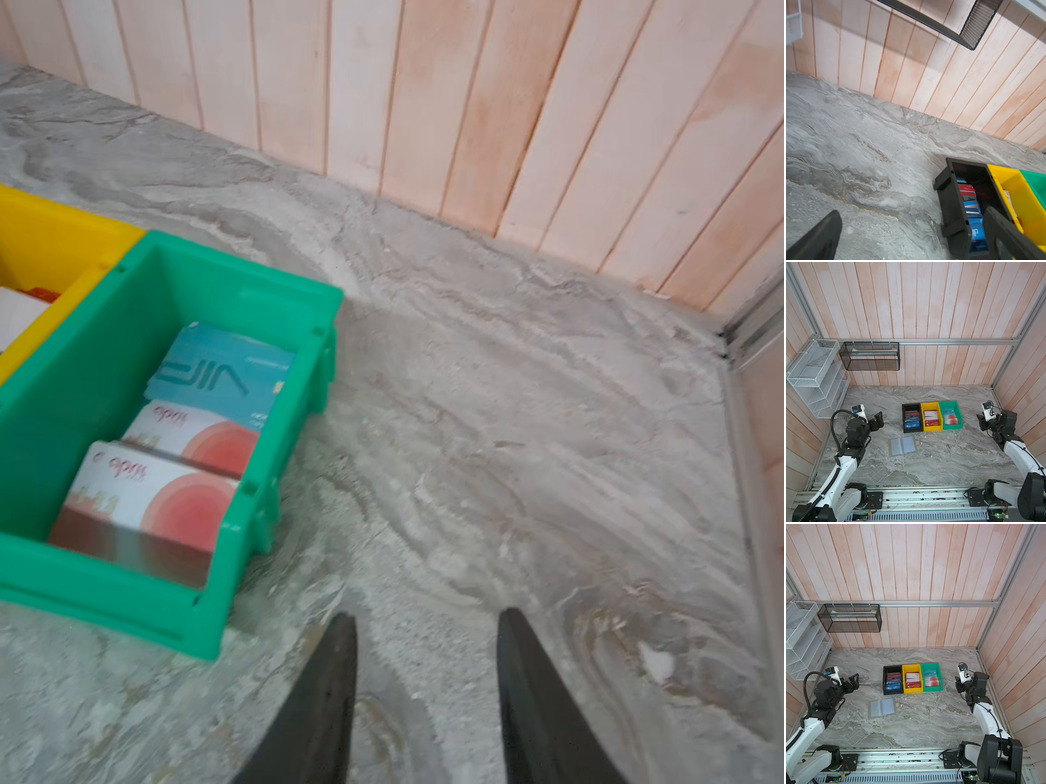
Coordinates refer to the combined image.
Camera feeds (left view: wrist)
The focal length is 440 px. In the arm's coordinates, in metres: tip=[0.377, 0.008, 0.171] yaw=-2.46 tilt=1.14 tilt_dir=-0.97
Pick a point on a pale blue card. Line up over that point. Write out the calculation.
Pale blue card: pixel (223, 376)
Going straight down, the gripper lands at: (365, 701)
Offset right in the image: about -0.102 m
Offset up in the image: about 0.155 m
Image right, in the arm's axes = (cos(yaw), sin(yaw)) = (cos(-2.46), sin(-2.46)) = (-0.777, -0.630)
Image up, in the arm's axes = (-sin(yaw), cos(yaw)) = (0.630, -0.777)
Move = offset right * image right + offset up * image up = -0.102 * (-0.777, -0.630) + 0.155 * (0.630, -0.777) = (0.177, -0.056) m
Goal = tip + move = (0.377, 0.008) + (0.177, -0.056) = (0.554, -0.048) m
Length of the move = sqrt(0.177^2 + (-0.056)^2) = 0.186 m
Lined up before the move (within 0.02 m)? 0.186 >= 0.02, so no
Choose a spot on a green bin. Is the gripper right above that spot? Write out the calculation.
Green bin: pixel (50, 407)
Going straight down, the gripper lands at: (365, 701)
Offset right in the image: about -0.159 m
Offset up in the image: about 0.101 m
Image right, in the arm's axes = (cos(yaw), sin(yaw)) = (cos(-2.46), sin(-2.46)) = (-0.777, -0.630)
Image up, in the arm's axes = (-sin(yaw), cos(yaw)) = (0.630, -0.777)
Move = offset right * image right + offset up * image up = -0.159 * (-0.777, -0.630) + 0.101 * (0.630, -0.777) = (0.187, 0.022) m
Goal = tip + move = (0.377, 0.008) + (0.187, 0.022) = (0.564, 0.030) m
Length of the move = sqrt(0.187^2 + 0.022^2) = 0.188 m
Lined up (within 0.02 m)? 0.188 >= 0.02, so no
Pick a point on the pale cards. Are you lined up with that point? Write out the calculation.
Pale cards: pixel (145, 502)
Going straight down, the gripper lands at: (365, 701)
Offset right in the image: about -0.123 m
Offset up in the image: about 0.079 m
Image right, in the arm's axes = (cos(yaw), sin(yaw)) = (cos(-2.46), sin(-2.46)) = (-0.777, -0.630)
Image up, in the arm's axes = (-sin(yaw), cos(yaw)) = (0.630, -0.777)
Move = offset right * image right + offset up * image up = -0.123 * (-0.777, -0.630) + 0.079 * (0.630, -0.777) = (0.145, 0.016) m
Goal = tip + move = (0.377, 0.008) + (0.145, 0.016) = (0.522, 0.024) m
Length of the move = sqrt(0.145^2 + 0.016^2) = 0.146 m
Lined up (within 0.02 m)? 0.146 >= 0.02, so no
